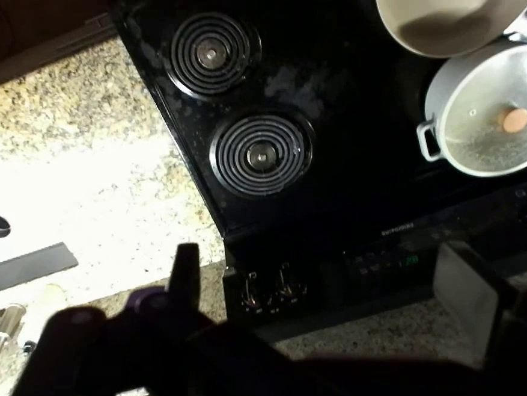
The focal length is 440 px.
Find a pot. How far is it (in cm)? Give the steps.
Location: (507, 95)
Edges: (483, 176), (526, 44)
Size in pixels = sqrt((526 - 483)**2 + (176 - 44)**2) = 139 px
True size ~ 22.9 cm
Depth = focal length * true size / size in pixels = 440 * 22.9 / 139 = 72.5 cm
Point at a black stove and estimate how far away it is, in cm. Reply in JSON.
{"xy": [285, 83], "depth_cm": 85.6}
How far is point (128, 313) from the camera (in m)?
0.117
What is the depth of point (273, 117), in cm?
88.3
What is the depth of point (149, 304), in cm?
11.4
